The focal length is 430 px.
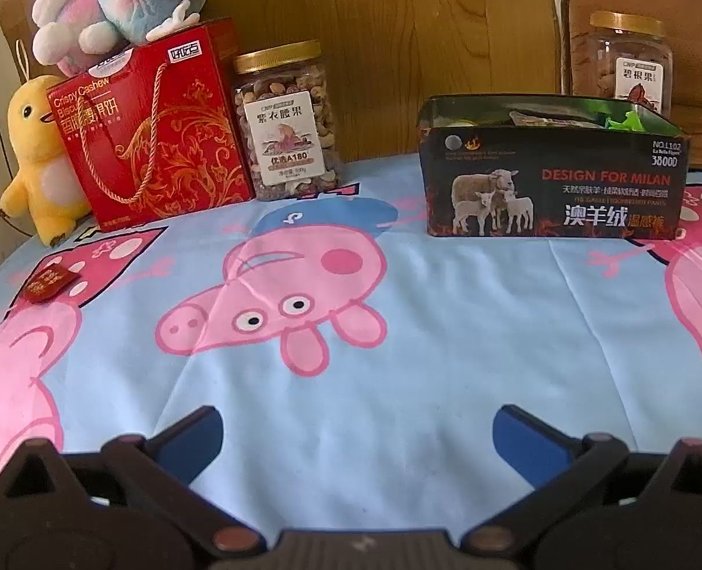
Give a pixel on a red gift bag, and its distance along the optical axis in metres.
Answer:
[156, 132], 0.387 metres

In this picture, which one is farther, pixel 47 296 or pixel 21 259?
pixel 21 259

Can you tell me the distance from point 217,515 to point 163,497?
12mm

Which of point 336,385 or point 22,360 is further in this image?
point 22,360

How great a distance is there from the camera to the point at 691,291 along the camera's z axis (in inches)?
8.31

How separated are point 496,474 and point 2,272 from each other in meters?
0.591

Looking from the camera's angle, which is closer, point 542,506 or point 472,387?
point 542,506

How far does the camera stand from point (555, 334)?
210mm

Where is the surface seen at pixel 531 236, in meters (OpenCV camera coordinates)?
(0.129, -0.036, 0.289)

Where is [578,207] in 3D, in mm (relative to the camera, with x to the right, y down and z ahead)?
(157, -56, 267)

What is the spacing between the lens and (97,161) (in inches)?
15.84

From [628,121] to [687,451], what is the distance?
29.5 centimetres

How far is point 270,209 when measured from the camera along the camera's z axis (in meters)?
0.399

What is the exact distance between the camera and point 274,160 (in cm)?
39.9

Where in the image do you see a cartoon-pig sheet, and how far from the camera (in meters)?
(411,352), 0.221 meters

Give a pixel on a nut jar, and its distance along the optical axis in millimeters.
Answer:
(289, 120), 378 millimeters

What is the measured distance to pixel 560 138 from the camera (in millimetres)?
244

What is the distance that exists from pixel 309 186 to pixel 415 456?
308 mm

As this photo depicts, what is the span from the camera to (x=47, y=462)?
0.068 meters

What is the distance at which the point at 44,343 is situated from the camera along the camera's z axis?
287 millimetres
